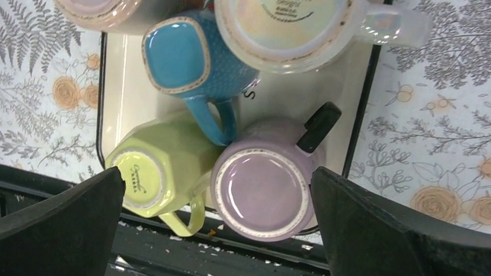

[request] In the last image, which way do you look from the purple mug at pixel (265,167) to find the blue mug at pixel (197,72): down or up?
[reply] up
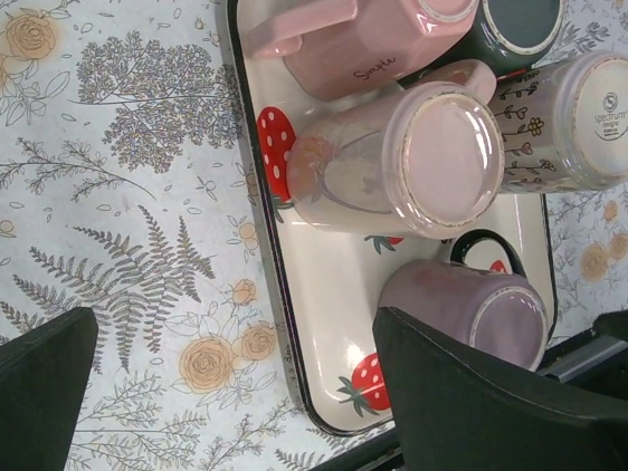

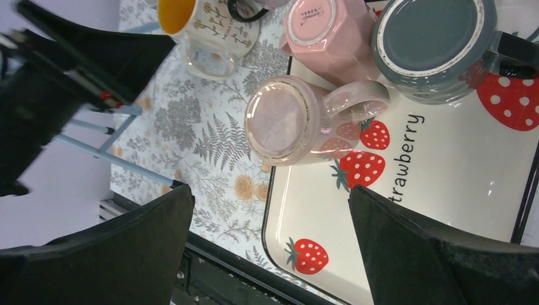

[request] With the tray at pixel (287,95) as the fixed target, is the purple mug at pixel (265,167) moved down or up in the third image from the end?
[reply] up
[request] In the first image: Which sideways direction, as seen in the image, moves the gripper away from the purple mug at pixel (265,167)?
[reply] left
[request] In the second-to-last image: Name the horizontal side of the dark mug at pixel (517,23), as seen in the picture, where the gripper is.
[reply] left
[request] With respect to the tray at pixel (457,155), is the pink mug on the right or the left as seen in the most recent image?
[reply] left
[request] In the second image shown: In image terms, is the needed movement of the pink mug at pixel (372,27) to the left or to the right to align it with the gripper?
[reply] left
